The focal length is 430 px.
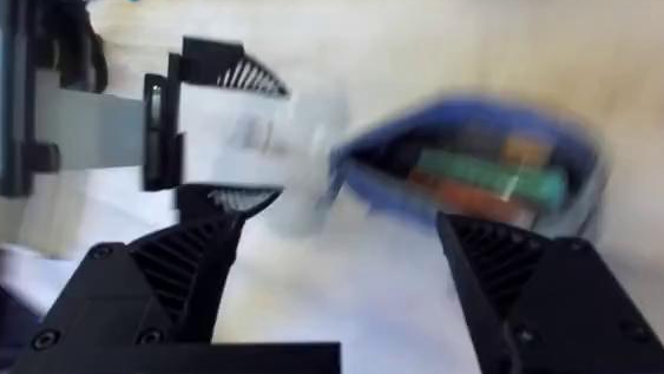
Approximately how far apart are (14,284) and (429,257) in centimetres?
84.0

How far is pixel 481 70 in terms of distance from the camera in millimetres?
427

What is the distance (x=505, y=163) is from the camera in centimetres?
36.0

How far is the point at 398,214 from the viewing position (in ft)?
1.444

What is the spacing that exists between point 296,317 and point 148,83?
289 millimetres

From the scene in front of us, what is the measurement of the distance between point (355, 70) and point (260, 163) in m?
0.169

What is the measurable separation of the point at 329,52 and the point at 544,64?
0.248m

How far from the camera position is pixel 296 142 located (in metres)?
0.531

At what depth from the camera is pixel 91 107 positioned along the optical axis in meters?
0.316

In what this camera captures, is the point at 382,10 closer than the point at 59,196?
Yes

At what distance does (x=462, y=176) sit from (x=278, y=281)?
9.85 inches

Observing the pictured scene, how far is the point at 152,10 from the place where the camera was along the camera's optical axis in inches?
29.94

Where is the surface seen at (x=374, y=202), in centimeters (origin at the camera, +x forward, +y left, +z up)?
(43.9, -4.3, -1.6)

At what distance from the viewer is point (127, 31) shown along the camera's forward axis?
788 millimetres

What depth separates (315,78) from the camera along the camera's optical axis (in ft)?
1.758

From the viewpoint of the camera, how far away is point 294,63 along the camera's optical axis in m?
0.561

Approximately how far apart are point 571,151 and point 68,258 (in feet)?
2.579

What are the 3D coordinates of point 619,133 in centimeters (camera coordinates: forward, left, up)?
(35.2, -23.7, 4.4)

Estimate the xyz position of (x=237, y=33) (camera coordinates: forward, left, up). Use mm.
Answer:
(630, 138, 225)

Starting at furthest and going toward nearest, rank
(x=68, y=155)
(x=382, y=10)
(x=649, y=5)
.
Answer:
(x=382, y=10) → (x=649, y=5) → (x=68, y=155)

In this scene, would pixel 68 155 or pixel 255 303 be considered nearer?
pixel 68 155

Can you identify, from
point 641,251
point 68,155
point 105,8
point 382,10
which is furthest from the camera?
point 105,8

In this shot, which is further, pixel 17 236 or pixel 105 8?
pixel 105 8
